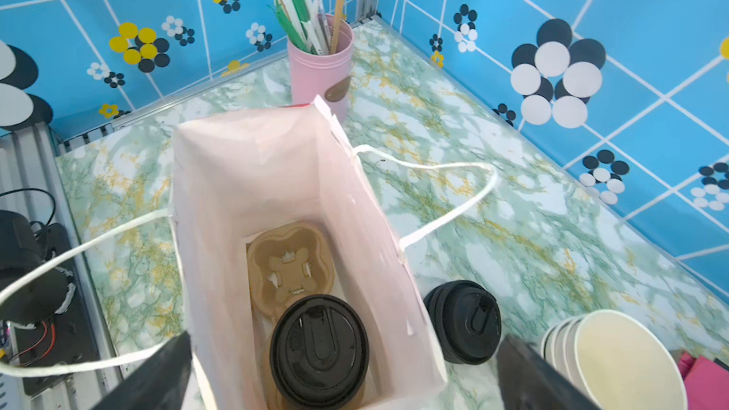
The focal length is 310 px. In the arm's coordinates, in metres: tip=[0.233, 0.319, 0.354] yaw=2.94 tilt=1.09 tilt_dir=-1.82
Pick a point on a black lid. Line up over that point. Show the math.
Black lid: pixel (319, 339)
Where the gripper would land: (319, 390)
Offset right in the picture ~ -0.001 m
Offset up in the picture ~ 0.035 m
Picture right, in the arm's axes = (cos(yaw), sin(yaw)) = (cos(2.94), sin(2.94)) = (-0.980, 0.200)
Picture up, in the arm's axes = (-sin(yaw), cos(yaw)) = (-0.200, -0.980)
Move = offset right * picture right + offset up * picture up = -0.001 * (-0.980, 0.200) + 0.035 * (-0.200, -0.980) = (-0.006, -0.035) m
New position = tip + move = (0.233, 0.319) + (-0.006, -0.035) = (0.227, 0.284) m
Distance to move = sqrt((-0.006)**2 + (-0.035)**2) = 0.036 m
Lined up before moving (within 0.02 m)? 0.036 >= 0.02, so no
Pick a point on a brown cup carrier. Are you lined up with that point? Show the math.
Brown cup carrier: pixel (291, 263)
Where the gripper would land: (319, 390)
Offset right in the picture ~ -0.039 m
Offset up in the picture ~ 0.147 m
Picture right, in the arm's axes = (cos(yaw), sin(yaw)) = (cos(2.94), sin(2.94)) = (-0.980, 0.200)
Picture up, in the arm's axes = (-sin(yaw), cos(yaw)) = (-0.200, -0.980)
Move = offset right * picture right + offset up * picture up = -0.039 * (-0.980, 0.200) + 0.147 * (-0.200, -0.980) = (0.009, -0.152) m
New position = tip + move = (0.233, 0.319) + (0.009, -0.152) = (0.242, 0.167) m
Distance to move = sqrt(0.009**2 + (-0.152)**2) = 0.152 m
Lined up (within 0.02 m)? 0.152 >= 0.02, so no
